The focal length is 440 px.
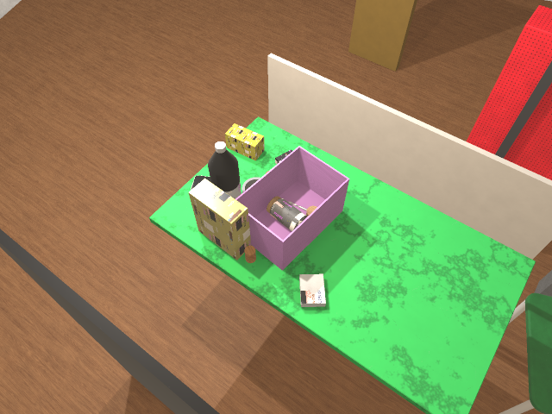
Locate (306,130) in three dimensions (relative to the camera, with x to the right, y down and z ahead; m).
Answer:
(0.121, -0.301, 1.733)

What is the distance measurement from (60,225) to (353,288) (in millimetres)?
1802

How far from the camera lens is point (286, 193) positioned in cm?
150.1

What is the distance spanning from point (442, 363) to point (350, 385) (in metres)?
0.848

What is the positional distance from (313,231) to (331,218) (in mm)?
101

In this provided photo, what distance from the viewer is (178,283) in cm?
221.6

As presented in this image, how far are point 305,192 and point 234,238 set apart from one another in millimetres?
362

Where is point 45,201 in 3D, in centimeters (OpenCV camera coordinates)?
(-131.7, -3.2, 250.9)

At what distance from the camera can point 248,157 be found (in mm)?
1596

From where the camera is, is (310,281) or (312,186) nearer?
(310,281)

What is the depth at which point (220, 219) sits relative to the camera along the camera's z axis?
1.220m

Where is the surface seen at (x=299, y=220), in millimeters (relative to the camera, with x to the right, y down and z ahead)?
(73, 41, 1360)

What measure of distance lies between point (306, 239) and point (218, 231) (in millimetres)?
268

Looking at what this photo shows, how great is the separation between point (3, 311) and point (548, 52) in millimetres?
2606

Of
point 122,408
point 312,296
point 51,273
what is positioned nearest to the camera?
point 51,273

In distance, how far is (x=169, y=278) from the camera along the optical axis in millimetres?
2232

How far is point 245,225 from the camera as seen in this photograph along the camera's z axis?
49.82 inches

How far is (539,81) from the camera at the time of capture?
1.637 m

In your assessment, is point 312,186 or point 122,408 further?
point 122,408

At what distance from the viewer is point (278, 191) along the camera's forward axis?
146.8 centimetres

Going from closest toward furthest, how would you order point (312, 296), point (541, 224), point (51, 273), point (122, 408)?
point (51, 273), point (312, 296), point (541, 224), point (122, 408)

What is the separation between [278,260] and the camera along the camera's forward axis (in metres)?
1.310
